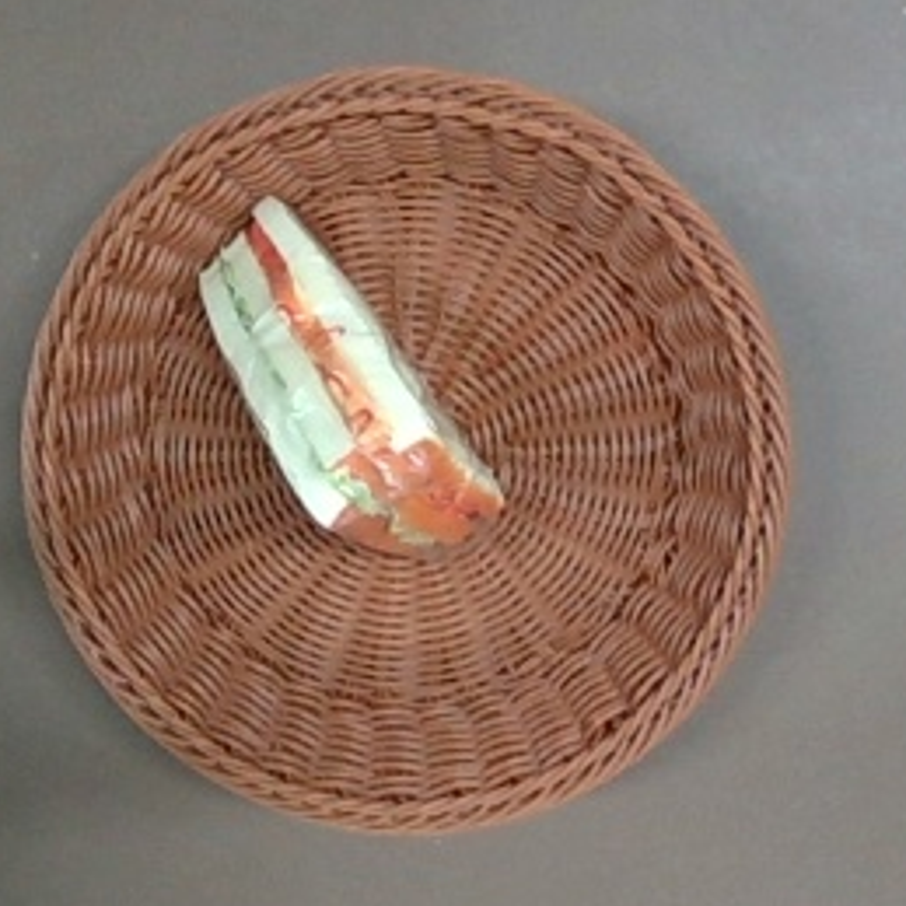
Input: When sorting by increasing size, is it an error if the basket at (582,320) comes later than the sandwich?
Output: No.
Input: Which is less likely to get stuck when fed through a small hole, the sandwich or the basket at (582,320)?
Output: The sandwich.
